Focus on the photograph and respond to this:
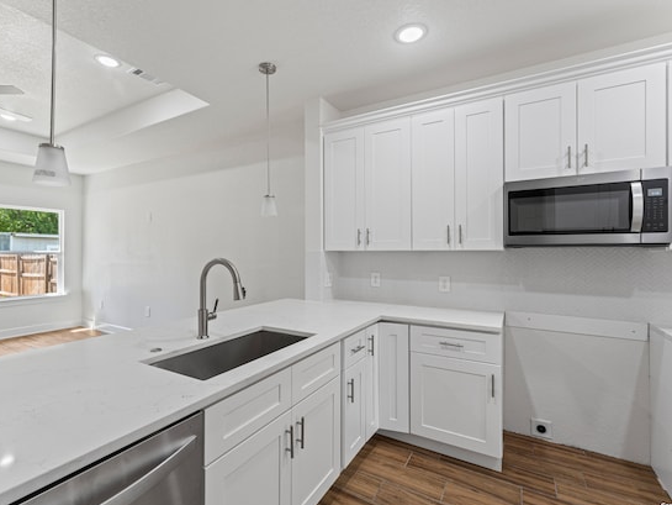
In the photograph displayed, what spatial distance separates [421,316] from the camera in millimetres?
2301

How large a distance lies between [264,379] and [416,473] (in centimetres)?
140

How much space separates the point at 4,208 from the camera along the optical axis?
4743mm

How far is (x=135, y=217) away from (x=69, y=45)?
115 inches

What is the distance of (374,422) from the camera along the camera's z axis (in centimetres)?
225

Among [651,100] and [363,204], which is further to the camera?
[363,204]

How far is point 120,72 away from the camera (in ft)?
9.19

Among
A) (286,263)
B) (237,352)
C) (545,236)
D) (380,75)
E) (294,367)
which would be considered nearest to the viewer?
(294,367)

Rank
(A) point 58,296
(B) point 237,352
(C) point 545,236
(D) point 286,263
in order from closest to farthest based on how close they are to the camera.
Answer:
(B) point 237,352 → (C) point 545,236 → (D) point 286,263 → (A) point 58,296

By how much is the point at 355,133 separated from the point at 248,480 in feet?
7.99

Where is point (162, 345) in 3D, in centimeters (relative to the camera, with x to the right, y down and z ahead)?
(-81, 43, 148)

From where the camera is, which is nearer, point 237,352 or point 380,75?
point 237,352

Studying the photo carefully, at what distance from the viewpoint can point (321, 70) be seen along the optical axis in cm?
248

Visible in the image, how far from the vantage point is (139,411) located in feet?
2.87

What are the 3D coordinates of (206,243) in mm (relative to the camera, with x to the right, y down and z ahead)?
(-1661, -111, 4122)

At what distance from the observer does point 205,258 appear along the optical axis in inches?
163

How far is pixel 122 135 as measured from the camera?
11.8ft

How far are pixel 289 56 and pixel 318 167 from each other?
2.88 feet

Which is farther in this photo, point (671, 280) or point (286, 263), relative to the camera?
point (286, 263)

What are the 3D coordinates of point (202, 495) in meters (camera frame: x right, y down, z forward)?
(-0.41, 0.74, 0.99)

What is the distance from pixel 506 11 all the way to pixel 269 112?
2063 millimetres

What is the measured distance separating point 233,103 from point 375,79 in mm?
1285

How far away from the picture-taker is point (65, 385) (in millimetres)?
1026
